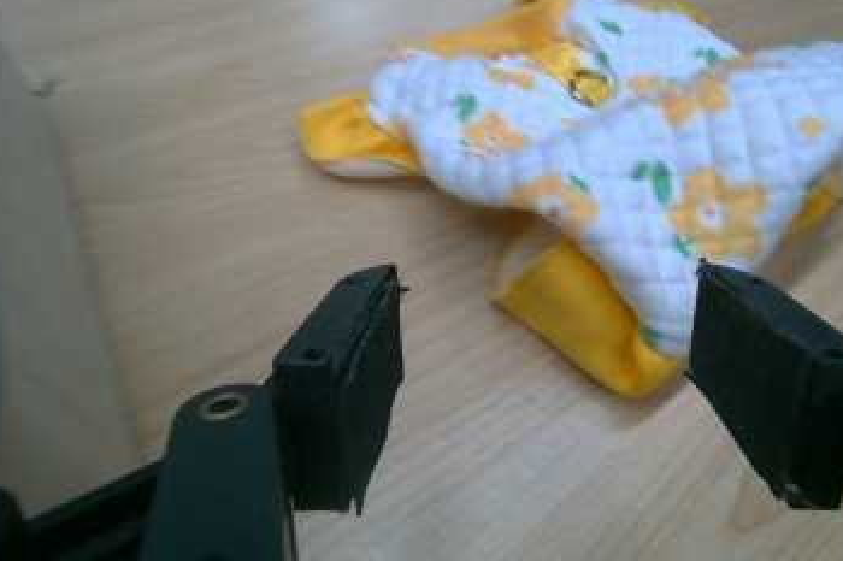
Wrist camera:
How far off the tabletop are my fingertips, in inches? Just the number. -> 2.6
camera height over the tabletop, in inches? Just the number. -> 6.2
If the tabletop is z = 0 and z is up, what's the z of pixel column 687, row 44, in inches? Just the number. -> 1.0
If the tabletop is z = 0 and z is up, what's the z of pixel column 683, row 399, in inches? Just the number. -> 0.0
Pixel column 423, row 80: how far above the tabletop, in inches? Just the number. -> 0.8
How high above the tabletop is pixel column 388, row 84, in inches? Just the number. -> 0.7
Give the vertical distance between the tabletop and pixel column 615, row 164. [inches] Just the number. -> 2.1
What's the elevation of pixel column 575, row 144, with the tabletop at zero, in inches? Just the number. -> 2.0
